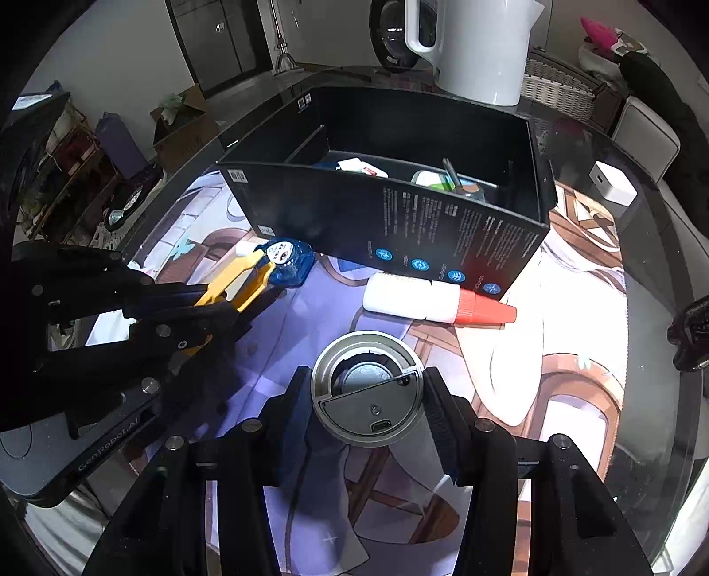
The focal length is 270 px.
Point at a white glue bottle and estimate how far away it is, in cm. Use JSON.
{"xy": [437, 300], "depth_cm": 13.8}
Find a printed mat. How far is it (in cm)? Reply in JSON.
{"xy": [553, 354], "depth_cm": 13.8}
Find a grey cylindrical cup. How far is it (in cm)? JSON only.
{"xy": [367, 394], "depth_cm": 11.4}
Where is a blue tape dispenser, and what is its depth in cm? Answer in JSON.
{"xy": [287, 262], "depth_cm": 15.6}
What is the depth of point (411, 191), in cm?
10.4
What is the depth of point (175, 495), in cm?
4.4
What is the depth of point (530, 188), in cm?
11.2
